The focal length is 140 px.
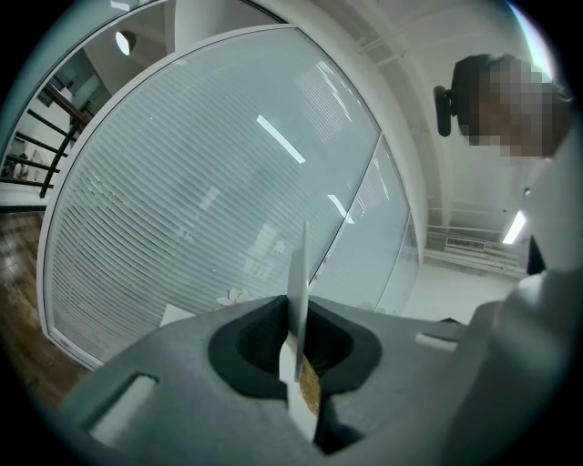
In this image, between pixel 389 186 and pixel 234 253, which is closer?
pixel 234 253

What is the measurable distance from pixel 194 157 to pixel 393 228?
1.522m

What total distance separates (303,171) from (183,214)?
47.5 centimetres

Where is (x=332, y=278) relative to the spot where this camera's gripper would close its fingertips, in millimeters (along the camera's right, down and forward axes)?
(223, 214, 606)

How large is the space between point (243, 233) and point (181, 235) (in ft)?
0.659

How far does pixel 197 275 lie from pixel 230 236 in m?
0.174

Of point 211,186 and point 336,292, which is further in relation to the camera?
point 336,292

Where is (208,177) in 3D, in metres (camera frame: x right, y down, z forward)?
(-0.260, -0.166, 0.379)

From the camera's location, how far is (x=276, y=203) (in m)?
0.511

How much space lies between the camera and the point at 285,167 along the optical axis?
0.511m

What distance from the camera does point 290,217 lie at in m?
0.549

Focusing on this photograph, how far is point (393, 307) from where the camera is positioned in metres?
1.609

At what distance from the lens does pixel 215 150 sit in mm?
375

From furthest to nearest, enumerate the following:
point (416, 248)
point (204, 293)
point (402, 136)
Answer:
point (416, 248) → point (402, 136) → point (204, 293)

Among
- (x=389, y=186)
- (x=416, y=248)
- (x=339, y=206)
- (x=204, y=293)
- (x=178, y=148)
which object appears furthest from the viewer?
(x=416, y=248)

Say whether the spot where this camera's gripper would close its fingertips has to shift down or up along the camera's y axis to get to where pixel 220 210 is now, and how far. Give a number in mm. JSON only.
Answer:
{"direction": "up", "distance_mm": 118}

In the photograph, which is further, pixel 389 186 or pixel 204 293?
pixel 389 186

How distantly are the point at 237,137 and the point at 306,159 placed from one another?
0.965 feet

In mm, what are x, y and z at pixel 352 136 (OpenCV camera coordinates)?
(371, -575, 698)

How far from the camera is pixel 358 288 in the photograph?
0.889 m

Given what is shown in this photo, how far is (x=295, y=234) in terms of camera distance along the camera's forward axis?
1.874 feet

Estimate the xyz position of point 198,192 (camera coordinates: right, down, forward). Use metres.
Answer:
(-0.286, -0.118, 0.370)

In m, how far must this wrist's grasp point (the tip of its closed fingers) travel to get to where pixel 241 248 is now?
0.398

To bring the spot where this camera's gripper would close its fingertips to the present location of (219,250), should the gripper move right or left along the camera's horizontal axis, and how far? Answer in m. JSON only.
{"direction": "left", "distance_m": 0.245}

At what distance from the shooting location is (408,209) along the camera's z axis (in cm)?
138.9

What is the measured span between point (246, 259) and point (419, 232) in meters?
2.692

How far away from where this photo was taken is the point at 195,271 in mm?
389
